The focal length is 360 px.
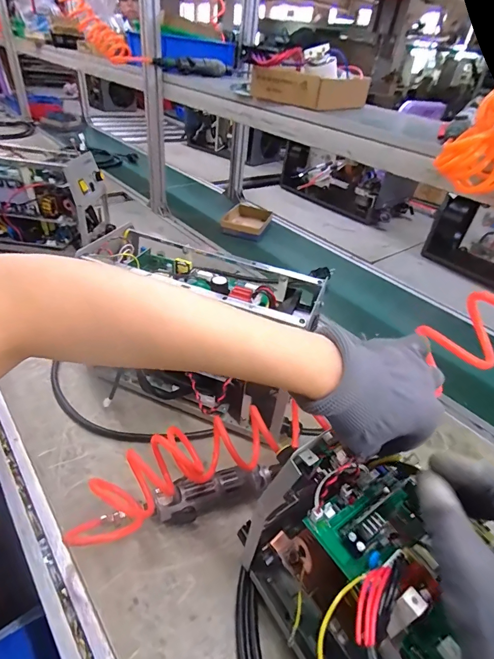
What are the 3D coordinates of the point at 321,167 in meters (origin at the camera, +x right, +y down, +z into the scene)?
(0.289, -0.634, 1.400)

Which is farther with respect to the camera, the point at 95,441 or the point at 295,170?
the point at 295,170

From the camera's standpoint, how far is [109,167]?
65.52 inches

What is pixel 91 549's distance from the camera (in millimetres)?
416

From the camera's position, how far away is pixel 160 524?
452 mm

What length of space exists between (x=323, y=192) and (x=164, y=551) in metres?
1.411

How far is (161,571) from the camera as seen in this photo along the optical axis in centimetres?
41.4

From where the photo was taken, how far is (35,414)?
0.563 m

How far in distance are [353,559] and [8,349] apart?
10.99 inches

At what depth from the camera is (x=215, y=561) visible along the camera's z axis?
430 mm

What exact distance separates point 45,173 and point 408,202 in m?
1.321

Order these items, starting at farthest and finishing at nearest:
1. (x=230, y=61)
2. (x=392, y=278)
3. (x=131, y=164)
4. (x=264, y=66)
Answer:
(x=131, y=164) → (x=230, y=61) → (x=392, y=278) → (x=264, y=66)

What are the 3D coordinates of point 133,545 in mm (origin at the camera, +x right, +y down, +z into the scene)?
(-136, 259, 430)

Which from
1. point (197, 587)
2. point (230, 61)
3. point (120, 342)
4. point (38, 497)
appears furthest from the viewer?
point (230, 61)

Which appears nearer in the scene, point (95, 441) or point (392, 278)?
point (95, 441)

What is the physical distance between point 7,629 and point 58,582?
157 mm

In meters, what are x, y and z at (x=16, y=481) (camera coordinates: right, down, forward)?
(-0.313, 0.205, 0.485)

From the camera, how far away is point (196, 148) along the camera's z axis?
2.100 meters

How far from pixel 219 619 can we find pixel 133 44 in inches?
55.65

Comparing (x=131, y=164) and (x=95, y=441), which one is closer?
(x=95, y=441)

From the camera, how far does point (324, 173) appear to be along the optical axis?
1383 millimetres

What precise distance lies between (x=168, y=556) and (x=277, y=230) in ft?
3.201

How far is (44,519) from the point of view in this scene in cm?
44.3
